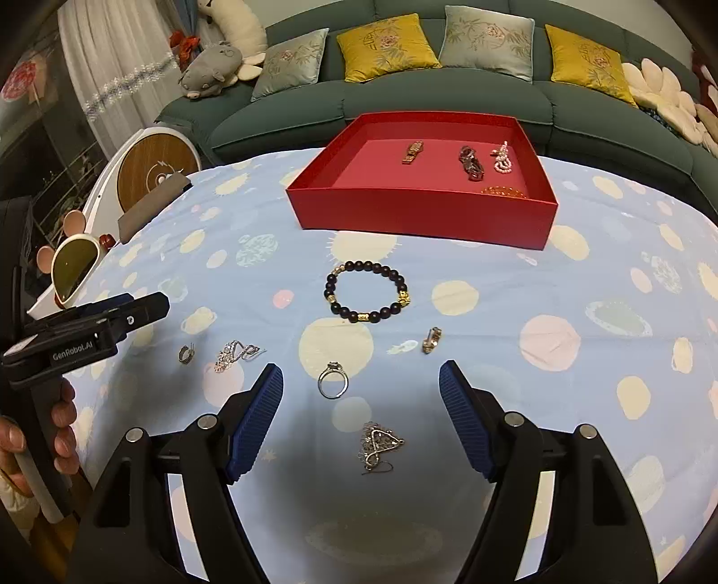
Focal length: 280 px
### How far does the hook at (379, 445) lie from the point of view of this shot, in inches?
Looks like 5.5 in.

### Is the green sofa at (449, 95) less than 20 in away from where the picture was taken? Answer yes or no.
No.

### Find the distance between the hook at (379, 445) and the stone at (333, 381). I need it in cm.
Roughly 5.2 cm.

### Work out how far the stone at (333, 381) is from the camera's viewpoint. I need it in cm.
17.2 cm, roughly.

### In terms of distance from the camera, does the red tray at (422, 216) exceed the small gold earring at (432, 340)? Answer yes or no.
Yes.

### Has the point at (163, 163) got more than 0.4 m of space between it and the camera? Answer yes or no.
Yes.

